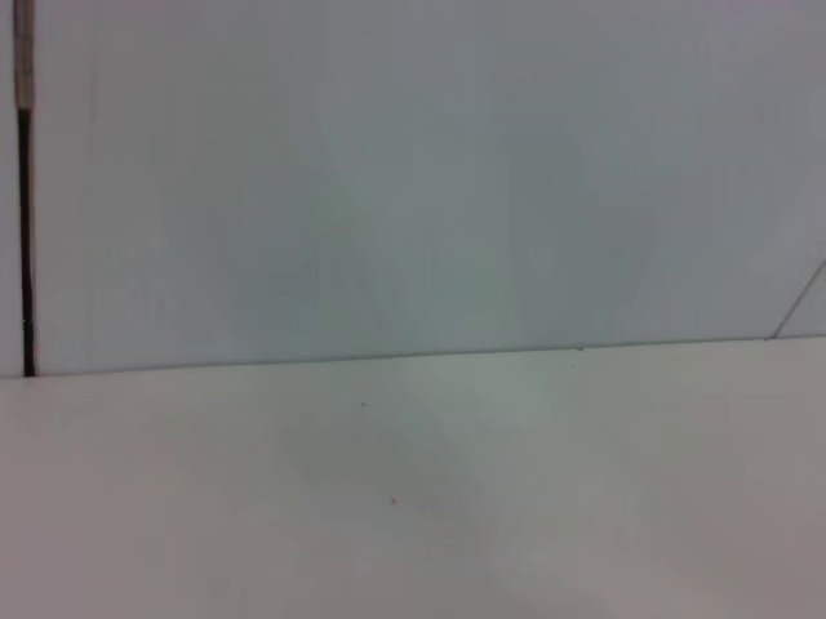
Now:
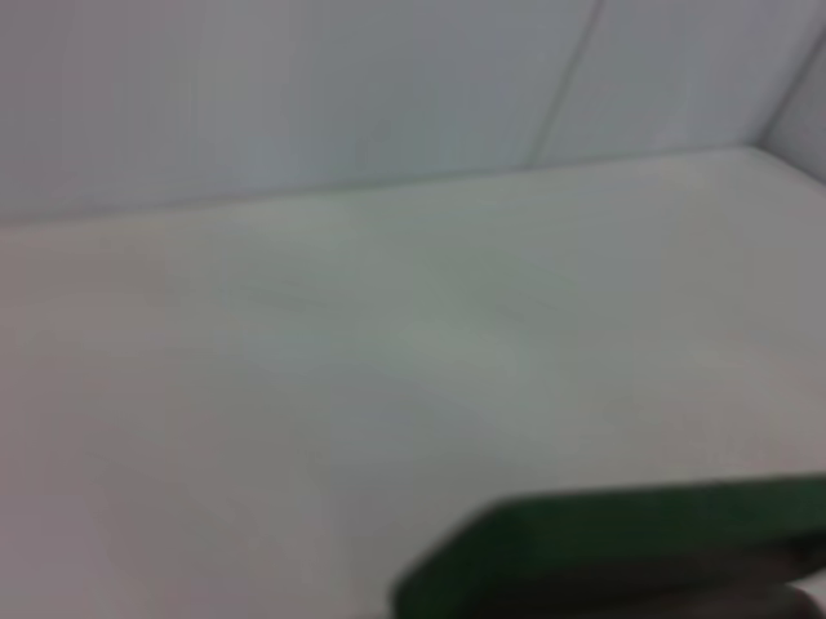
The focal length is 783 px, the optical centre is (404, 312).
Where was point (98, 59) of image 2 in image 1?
[275, 217]
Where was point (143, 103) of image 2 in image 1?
[321, 260]
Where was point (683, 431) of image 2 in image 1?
out of view
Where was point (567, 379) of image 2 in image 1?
out of view
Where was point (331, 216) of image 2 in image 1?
[520, 386]
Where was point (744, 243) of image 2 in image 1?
out of view
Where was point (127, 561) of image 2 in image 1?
out of view
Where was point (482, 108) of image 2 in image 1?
[736, 274]
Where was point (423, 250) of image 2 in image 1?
[625, 449]
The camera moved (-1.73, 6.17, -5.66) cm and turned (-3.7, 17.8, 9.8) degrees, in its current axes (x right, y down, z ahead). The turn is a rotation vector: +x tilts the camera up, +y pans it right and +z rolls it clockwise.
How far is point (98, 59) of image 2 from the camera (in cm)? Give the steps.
Same point in image 1: (275, 217)
Lens distortion: small
With the camera's turn undone = (275, 217) rotated by (3.7, -17.8, -9.8) degrees = (-21, 200)
Shift in y = 200 - 59 = 141 px
Pixels from centre = 200 - 312 = -112 px
Depth = (focal length * move down - pixels from centre * move ahead) / shift = (783 * 6.17 - (-112) * (-5.66)) / 141 = (4831.11 - 633.92) / 141 = 4197.19 / 141 = 29.8 cm
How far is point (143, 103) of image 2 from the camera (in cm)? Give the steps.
Same point in image 1: (321, 260)
Lens distortion: small
With the camera's turn undone = (321, 260) rotated by (3.7, -17.8, -9.8) degrees = (44, 240)
Shift in y = 240 - 103 = 137 px
Pixels from centre = 240 - 312 = -72 px
Depth = (focal length * move down - pixels from centre * move ahead) / shift = (783 * 6.17 - (-72) * (-5.66)) / 137 = (4831.11 - 407.52) / 137 = 4423.59 / 137 = 32.3 cm
